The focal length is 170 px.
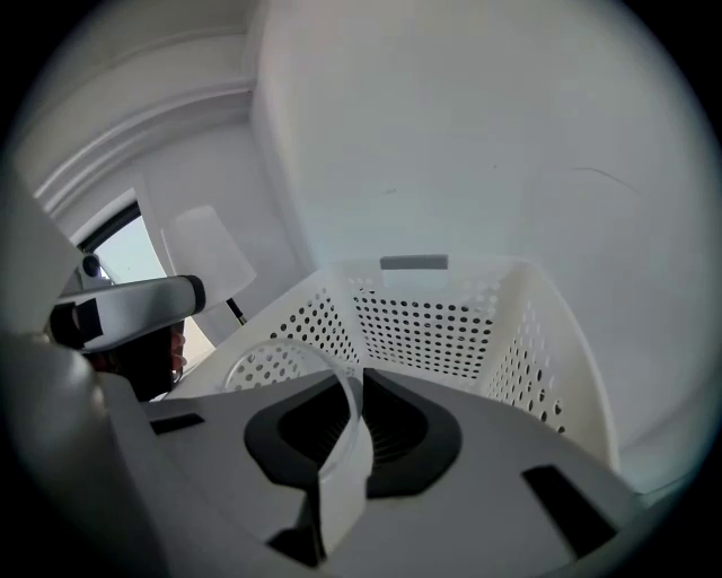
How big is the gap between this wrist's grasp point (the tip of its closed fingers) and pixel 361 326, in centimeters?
18.6

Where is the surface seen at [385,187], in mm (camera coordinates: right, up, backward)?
(62, 262, -409)

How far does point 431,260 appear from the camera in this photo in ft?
0.596

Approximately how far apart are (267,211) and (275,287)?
2.257ft

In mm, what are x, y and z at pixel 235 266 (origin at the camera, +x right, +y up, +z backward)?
(-241, 39, -280)

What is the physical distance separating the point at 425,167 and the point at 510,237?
21.9 centimetres

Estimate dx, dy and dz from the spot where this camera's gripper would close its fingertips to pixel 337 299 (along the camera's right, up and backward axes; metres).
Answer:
(-0.030, 0.034, -0.153)

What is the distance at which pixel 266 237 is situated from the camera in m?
1.353

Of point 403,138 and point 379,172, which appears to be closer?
point 403,138

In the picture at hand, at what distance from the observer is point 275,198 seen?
1181 millimetres

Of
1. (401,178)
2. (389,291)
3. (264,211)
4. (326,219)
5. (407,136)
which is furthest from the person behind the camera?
(264,211)

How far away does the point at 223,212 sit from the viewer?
3.590 feet

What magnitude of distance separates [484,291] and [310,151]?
74.8 centimetres

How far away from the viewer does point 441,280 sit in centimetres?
18.6

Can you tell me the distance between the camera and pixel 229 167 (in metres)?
1.001

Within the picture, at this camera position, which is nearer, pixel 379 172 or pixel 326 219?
pixel 379 172

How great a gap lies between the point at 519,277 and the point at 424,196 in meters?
0.288

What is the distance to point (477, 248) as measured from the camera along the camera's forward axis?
31.0cm

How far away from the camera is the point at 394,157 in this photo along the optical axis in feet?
1.122

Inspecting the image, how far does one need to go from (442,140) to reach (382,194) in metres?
0.207

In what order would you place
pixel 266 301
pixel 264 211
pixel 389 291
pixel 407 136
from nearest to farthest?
pixel 389 291
pixel 407 136
pixel 264 211
pixel 266 301

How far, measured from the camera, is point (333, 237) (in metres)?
0.760

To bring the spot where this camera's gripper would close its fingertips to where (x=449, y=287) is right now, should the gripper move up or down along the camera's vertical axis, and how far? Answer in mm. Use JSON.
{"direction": "up", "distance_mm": 53}

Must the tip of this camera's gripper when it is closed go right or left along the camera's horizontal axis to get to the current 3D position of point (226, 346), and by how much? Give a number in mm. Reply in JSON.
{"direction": "left", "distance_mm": 125}

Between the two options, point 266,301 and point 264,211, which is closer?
point 264,211

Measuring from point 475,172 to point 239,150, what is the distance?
5.564 ft

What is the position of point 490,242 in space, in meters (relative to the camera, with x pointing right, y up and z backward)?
(0.253, 0.089, -0.283)
